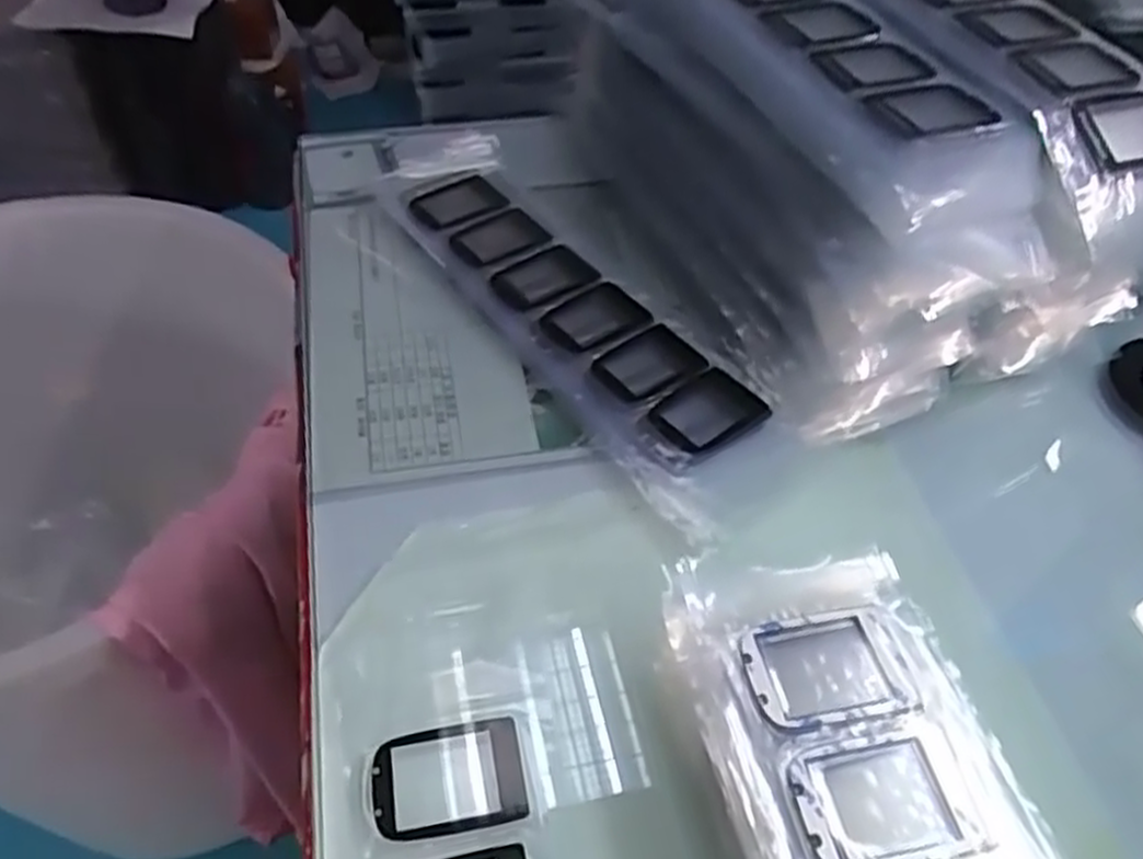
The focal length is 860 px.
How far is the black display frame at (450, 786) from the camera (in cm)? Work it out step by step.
Endpoints: (372, 795), (522, 767)
True size ≈ 5.3 cm
Size in the image = √((522 - 372)² + (795 - 767)²) = 153 px
Depth = focal length × true size / size in the image = 860 × 5.3 / 153 = 29.8 cm
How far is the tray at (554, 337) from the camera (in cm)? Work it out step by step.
Endpoints: (429, 180), (717, 449)
True size ≈ 20.8 cm
Size in the image = √((717 - 429)² + (449 - 180)²) = 394 px
Depth = focal length × true size / size in the image = 860 × 20.8 / 394 = 45.4 cm
